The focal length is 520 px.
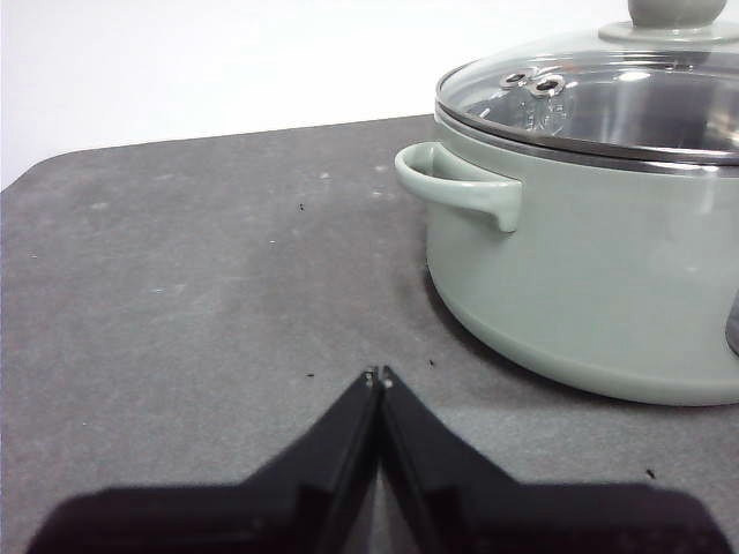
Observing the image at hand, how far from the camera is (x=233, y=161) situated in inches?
25.23

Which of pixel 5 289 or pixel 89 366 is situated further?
pixel 5 289

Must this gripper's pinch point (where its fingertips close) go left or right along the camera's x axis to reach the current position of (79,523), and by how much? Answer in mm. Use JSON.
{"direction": "left", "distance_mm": 30}

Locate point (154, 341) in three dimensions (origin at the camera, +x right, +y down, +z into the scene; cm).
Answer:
(-14.7, 4.2, 34.6)

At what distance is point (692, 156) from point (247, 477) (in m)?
0.23

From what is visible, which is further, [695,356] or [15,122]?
[15,122]

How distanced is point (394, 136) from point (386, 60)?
0.433 ft

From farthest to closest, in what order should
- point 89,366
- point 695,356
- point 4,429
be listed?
point 89,366 → point 4,429 → point 695,356

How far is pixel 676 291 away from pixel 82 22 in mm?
726

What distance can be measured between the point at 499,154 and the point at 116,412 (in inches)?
9.70

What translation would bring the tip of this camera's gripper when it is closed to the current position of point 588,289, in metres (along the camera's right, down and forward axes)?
(0.093, -0.022, 0.100)

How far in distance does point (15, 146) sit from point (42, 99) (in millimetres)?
76

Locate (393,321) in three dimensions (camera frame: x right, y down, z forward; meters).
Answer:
(0.010, 0.029, 0.348)

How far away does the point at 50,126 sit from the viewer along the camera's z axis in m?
0.70

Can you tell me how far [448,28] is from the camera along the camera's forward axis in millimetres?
725

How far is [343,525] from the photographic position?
8.3 centimetres

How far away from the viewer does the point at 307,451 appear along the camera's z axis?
0.09m

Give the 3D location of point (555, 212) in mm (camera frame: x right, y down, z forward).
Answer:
(76, -28, 225)

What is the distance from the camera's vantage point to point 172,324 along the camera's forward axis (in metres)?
0.36

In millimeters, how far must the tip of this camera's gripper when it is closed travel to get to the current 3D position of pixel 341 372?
181

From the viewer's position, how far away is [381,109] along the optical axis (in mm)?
771

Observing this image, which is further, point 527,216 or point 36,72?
point 36,72

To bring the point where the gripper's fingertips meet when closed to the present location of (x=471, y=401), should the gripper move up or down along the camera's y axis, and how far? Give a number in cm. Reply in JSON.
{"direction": "down", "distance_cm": 4.0}

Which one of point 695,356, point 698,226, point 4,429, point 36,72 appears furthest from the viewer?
point 36,72

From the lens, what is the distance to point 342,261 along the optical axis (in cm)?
41.9

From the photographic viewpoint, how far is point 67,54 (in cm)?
66.3

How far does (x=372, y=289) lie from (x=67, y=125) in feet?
1.85
